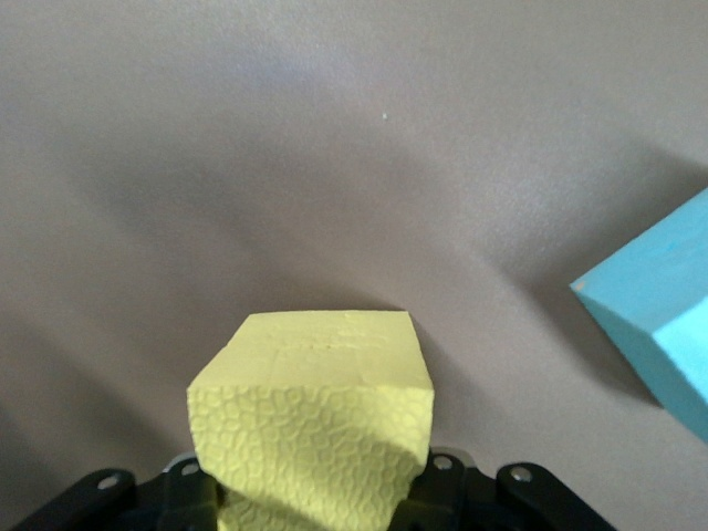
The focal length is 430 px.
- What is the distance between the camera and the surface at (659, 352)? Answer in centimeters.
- Looks like 9.9 cm.
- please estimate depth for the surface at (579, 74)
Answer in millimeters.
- The depth is 140 mm.
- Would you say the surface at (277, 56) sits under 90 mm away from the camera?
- No
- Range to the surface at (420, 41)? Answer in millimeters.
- 145 mm.
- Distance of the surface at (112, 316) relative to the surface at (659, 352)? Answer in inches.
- Just about 7.5 in.
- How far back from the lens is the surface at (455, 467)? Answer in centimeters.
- 11.2 cm.
